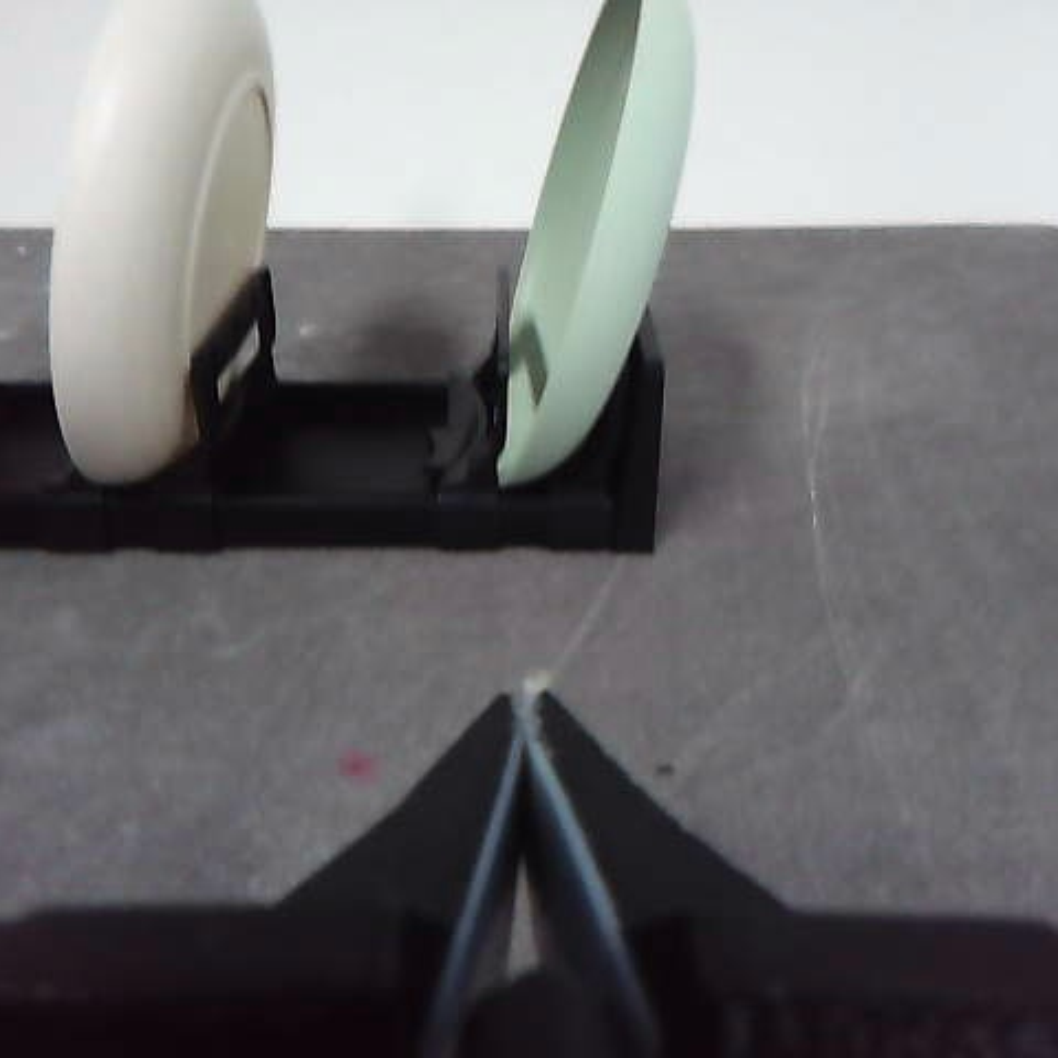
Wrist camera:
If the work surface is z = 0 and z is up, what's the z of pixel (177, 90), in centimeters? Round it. 17 centimeters
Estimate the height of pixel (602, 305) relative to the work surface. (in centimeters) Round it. 11 centimeters
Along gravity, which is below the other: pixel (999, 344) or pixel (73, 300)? pixel (999, 344)
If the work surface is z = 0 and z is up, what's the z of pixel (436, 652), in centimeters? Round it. 0 centimeters
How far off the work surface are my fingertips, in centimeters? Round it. 13 centimeters
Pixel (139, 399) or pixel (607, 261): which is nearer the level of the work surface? pixel (139, 399)
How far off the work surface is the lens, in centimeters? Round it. 22 centimeters
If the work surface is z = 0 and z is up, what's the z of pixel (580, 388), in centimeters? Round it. 8 centimeters
